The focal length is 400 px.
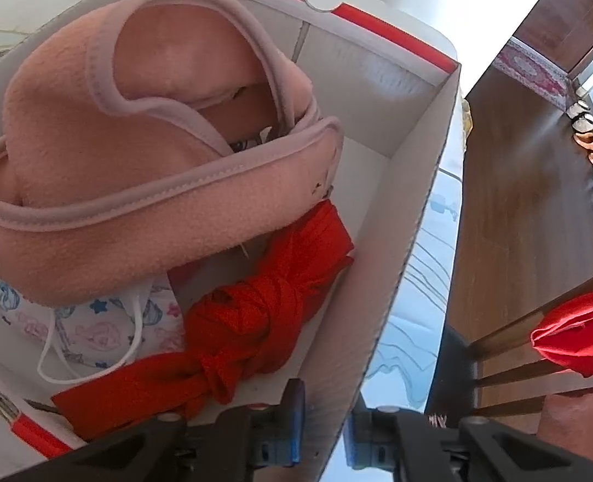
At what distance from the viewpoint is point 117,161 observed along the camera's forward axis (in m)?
0.136

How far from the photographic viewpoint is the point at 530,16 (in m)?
2.128

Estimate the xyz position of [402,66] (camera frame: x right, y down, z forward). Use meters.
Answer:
(0.067, -0.117, 0.246)

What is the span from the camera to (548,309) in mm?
468

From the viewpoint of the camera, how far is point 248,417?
0.085 metres

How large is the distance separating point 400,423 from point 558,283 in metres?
1.577

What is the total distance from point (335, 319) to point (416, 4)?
1.193 m

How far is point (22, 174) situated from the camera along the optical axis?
129mm

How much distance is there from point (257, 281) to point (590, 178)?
2281 millimetres

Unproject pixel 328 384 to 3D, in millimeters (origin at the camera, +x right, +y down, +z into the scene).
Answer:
(12, 53, 145)

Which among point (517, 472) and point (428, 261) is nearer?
point (517, 472)

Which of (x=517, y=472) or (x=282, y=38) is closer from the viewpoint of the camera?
(x=517, y=472)

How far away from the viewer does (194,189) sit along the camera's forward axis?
5.98 inches

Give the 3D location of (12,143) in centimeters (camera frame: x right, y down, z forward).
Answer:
(-10.8, -4.0, 12.4)

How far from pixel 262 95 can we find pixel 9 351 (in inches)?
7.75

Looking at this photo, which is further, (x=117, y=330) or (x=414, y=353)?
(x=414, y=353)

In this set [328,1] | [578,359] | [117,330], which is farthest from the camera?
[578,359]

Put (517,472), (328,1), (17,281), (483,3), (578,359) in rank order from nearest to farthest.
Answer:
(517,472) < (17,281) < (328,1) < (578,359) < (483,3)

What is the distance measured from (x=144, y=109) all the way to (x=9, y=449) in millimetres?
192

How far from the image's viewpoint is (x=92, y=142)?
0.129 metres

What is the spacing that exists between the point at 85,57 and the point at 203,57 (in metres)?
0.051

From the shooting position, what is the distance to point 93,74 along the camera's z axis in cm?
10.8

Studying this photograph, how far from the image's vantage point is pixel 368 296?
168 millimetres
